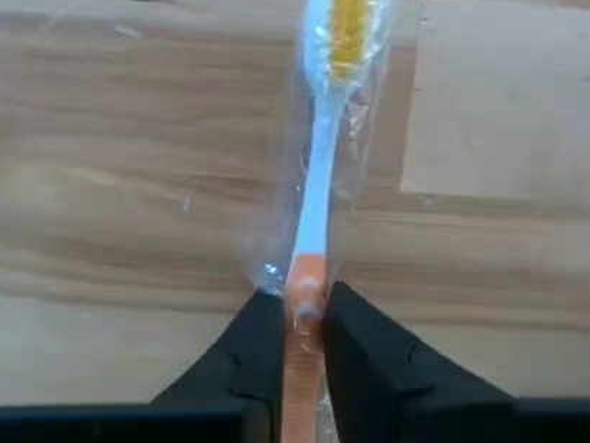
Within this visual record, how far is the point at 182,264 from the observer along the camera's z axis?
0.10 m

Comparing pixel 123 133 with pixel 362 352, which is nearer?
pixel 362 352

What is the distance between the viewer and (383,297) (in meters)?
0.11

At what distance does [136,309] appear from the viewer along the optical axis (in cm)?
10.2

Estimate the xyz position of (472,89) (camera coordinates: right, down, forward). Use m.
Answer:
(0.038, -0.029, 0.104)

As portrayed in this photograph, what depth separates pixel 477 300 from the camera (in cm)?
11.2

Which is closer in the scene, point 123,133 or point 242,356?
point 242,356

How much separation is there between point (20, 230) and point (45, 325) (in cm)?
2.2

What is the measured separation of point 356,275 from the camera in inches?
4.21

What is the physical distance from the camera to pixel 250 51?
97 mm

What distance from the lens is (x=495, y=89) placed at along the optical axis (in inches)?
4.12

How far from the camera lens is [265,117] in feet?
0.33

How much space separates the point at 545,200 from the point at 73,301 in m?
0.11

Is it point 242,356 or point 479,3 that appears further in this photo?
point 479,3

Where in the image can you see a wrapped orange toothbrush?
[318,148]

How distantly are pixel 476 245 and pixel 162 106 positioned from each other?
76 millimetres

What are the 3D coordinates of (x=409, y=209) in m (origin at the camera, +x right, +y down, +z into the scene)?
(0.025, -0.003, 0.106)

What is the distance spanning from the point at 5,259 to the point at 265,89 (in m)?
0.07
